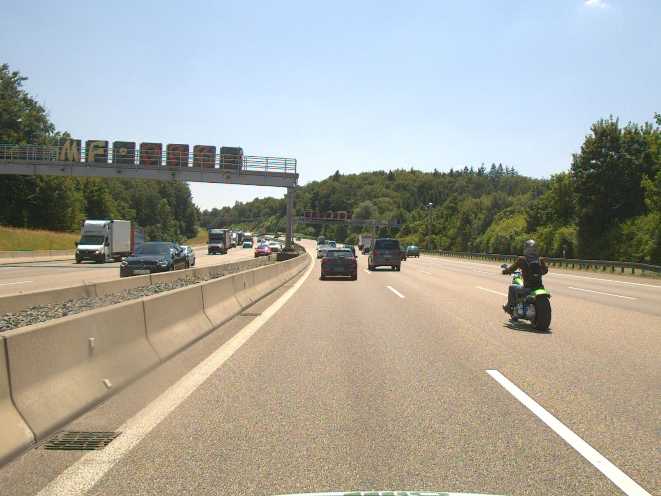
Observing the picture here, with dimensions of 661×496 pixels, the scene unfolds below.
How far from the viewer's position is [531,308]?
12.0m

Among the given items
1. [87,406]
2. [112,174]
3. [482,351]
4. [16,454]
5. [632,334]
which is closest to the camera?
[16,454]

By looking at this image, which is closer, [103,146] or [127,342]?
[127,342]

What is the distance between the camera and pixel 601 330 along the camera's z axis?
40.4 feet

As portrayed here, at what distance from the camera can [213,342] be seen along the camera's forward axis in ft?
35.1

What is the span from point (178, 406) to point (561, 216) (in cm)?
7361

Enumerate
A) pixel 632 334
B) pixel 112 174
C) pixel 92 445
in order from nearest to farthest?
pixel 92 445
pixel 632 334
pixel 112 174

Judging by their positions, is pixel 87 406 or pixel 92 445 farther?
pixel 87 406

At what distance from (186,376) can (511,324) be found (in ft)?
24.8

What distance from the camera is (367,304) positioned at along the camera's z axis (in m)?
17.6

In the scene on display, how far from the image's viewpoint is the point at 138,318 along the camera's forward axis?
8266 millimetres

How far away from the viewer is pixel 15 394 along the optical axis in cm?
520

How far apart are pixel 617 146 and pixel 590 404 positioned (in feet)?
186

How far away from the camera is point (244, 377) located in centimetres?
795

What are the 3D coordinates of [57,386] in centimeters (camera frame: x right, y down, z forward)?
(-235, 114, 588)

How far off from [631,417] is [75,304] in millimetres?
7998

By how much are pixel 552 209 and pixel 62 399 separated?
7450 cm

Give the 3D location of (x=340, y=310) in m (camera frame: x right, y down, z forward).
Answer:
(0.24, 1.44, 16.17)

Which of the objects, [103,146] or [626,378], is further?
[103,146]

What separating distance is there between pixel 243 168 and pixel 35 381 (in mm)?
43713

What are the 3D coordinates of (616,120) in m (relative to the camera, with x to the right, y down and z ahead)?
(25.81, -10.91, 59.03)

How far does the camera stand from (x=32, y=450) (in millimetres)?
5052

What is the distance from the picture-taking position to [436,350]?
389 inches
